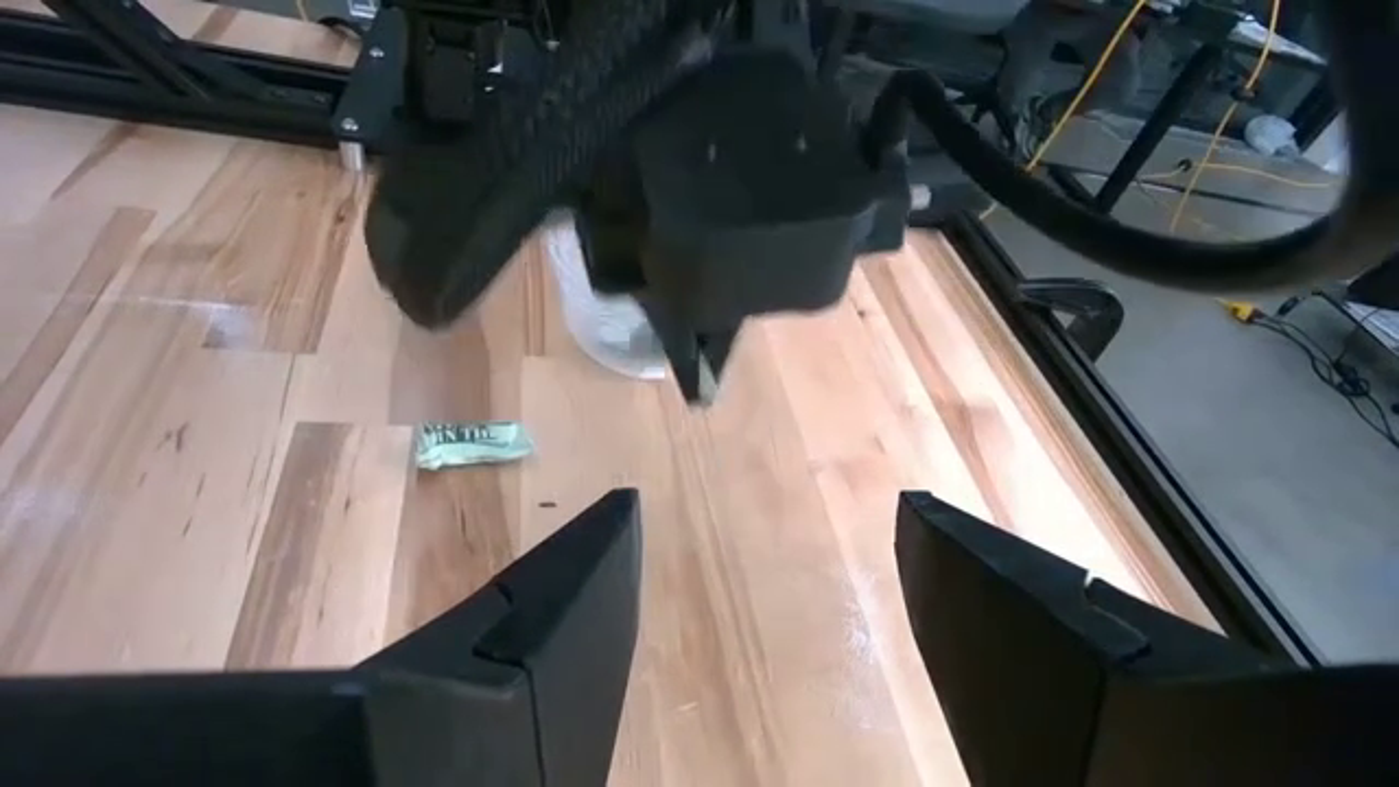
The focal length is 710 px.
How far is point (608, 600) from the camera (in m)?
0.082
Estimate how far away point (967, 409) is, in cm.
39.5
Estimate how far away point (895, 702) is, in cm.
25.9
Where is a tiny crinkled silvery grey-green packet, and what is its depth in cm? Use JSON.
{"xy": [477, 440], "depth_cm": 29.1}
